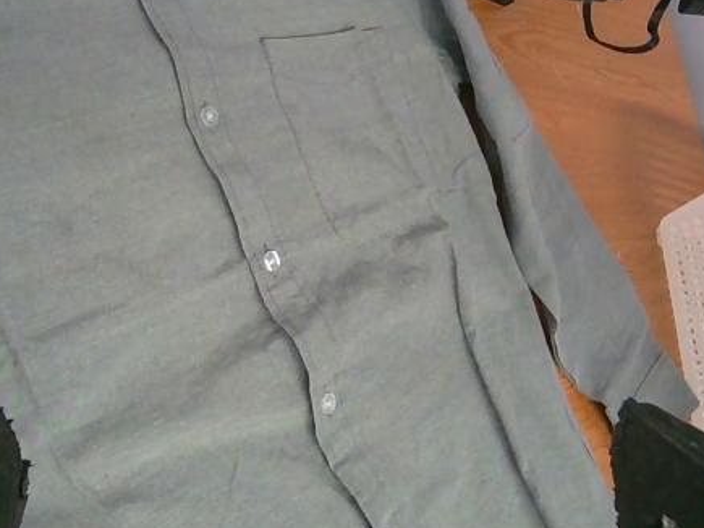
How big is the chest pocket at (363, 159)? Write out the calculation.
True size ≈ 14.0 cm
Endpoints: (320, 34), (388, 233)
Apparent size = √((388 - 320)² + (233 - 34)²) = 210 px
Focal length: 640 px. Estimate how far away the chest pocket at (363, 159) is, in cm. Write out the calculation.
Depth = focal length × true size / apparent size = 640 × 14.0 / 210 = 42.7 cm
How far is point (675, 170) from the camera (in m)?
0.678
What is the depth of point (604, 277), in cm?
53.9
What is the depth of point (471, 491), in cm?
39.5
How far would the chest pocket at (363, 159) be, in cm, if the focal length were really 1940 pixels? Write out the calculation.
Depth = focal length × true size / apparent size = 1940 × 14.0 / 210 = 129.3 cm
